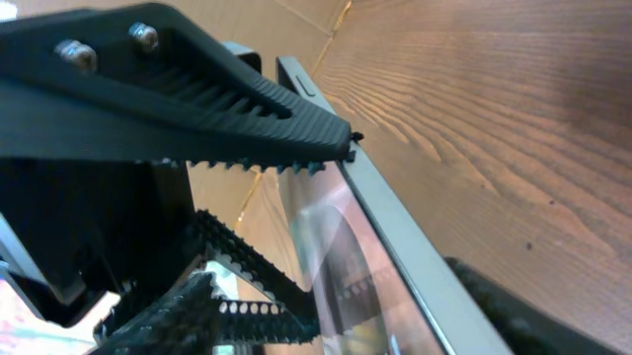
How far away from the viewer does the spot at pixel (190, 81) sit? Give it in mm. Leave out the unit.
81
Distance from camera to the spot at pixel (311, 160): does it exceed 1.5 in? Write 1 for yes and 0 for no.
1
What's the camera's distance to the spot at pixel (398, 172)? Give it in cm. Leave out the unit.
37.1
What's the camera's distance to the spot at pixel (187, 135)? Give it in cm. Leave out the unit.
6.0
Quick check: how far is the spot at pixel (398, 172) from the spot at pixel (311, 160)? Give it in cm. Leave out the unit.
31.8
